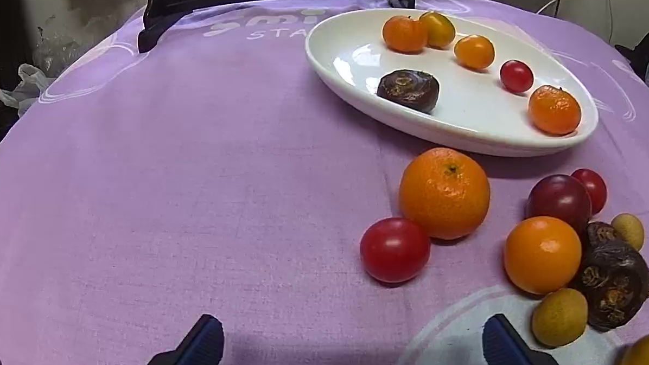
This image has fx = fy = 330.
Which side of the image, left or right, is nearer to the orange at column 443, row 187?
right
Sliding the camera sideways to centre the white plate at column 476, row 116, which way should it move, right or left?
right
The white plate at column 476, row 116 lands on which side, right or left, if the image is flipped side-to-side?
left
